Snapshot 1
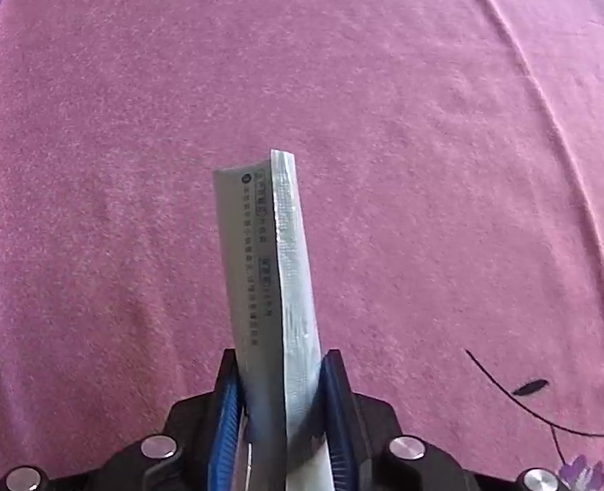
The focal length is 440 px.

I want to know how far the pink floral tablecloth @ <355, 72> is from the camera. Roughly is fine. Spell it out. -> seventeen centimetres
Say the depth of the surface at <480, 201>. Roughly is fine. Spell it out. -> sixteen centimetres
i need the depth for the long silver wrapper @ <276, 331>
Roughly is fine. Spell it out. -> ten centimetres
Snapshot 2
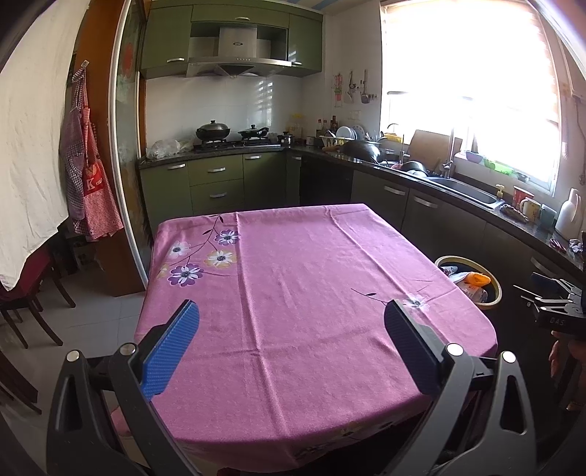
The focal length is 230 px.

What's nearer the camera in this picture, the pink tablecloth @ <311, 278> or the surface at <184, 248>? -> the pink tablecloth @ <311, 278>
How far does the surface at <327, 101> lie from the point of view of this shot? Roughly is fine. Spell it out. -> one hundred ninety-one centimetres
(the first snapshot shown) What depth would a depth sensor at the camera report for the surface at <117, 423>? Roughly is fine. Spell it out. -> thirteen centimetres
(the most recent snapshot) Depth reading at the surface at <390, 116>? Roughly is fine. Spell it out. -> one hundred forty-nine centimetres
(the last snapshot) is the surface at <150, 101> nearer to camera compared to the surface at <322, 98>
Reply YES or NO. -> YES
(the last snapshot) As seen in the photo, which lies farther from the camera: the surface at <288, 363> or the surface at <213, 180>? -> the surface at <213, 180>
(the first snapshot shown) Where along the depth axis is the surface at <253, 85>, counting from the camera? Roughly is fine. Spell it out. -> sixteen centimetres
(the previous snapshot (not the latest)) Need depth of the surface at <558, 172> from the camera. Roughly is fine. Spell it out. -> seventeen centimetres
